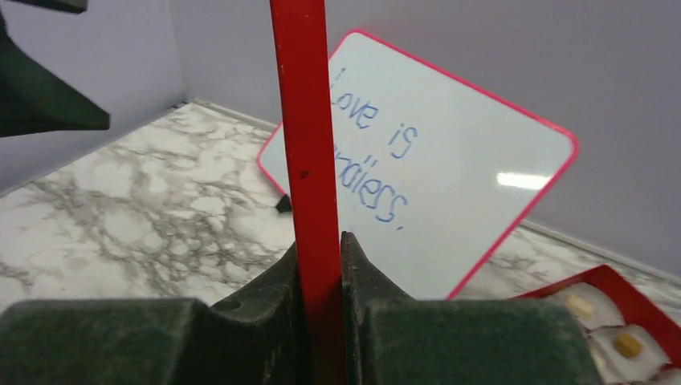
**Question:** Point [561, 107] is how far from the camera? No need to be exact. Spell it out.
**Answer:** Fifty-four centimetres

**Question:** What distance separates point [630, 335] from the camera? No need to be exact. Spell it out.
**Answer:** Forty-seven centimetres

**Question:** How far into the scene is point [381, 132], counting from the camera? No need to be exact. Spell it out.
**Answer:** Fifty-two centimetres

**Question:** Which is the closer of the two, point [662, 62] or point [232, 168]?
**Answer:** Point [662, 62]

